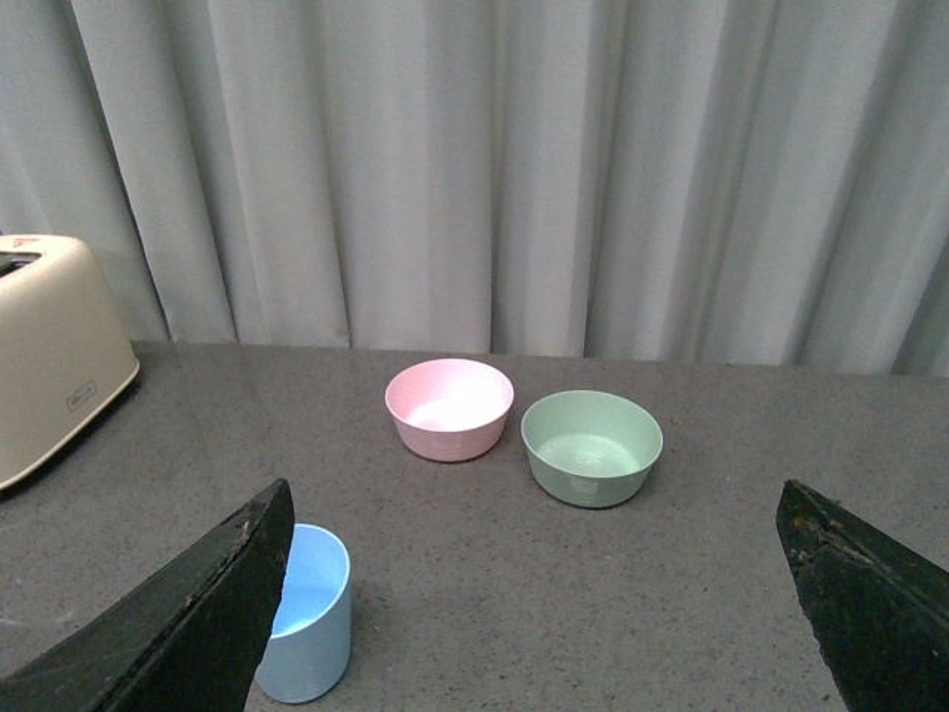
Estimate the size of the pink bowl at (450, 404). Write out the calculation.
Real size ≈ 11.3 cm
Edges: (389, 410), (507, 410)
Apparent size = 507 - 389 = 118 px
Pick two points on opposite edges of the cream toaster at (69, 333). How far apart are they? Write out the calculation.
Real size ≈ 19.2 cm
Edges: (69, 238), (69, 439)
Apparent size = 439 - 238 = 201 px
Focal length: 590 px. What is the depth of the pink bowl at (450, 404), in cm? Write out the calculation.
Depth = focal length · real size / apparent size = 590 · 11.3 / 118 = 56.5 cm
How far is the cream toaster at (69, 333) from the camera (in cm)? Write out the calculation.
Depth = focal length · real size / apparent size = 590 · 19.2 / 201 = 56.4 cm
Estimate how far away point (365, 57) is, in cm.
55.7
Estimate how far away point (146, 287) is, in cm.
69.5
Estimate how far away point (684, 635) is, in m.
0.386
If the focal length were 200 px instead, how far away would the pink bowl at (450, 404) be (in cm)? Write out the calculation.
Depth = focal length · real size / apparent size = 200 · 11.3 / 118 = 19.2 cm
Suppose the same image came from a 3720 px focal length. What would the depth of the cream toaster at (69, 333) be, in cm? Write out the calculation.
Depth = focal length · real size / apparent size = 3720 · 19.2 / 201 = 355.3 cm
